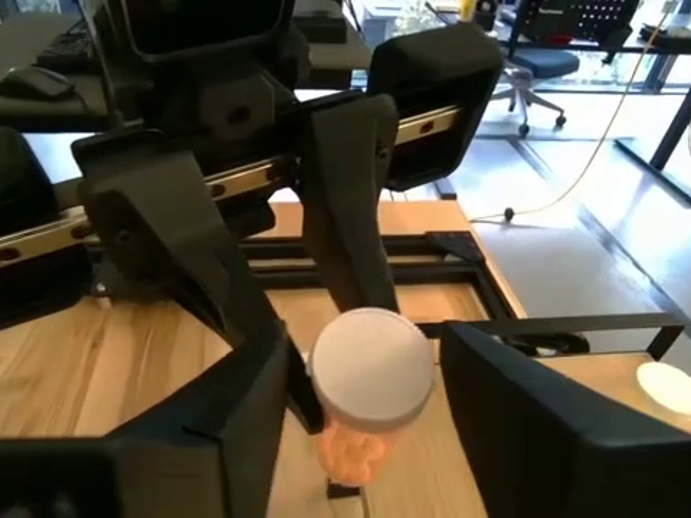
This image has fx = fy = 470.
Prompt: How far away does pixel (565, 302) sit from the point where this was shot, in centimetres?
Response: Somewhere near 187 centimetres.

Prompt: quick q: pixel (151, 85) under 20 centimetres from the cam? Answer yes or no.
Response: Yes.

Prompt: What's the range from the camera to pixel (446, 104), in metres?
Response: It's about 0.17 metres away.

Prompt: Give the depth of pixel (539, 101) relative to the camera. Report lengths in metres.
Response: The depth is 3.22 metres.

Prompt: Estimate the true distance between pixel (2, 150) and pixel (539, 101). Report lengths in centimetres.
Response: Around 356 centimetres, point to point.

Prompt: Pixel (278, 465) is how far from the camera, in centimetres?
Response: Around 37 centimetres.

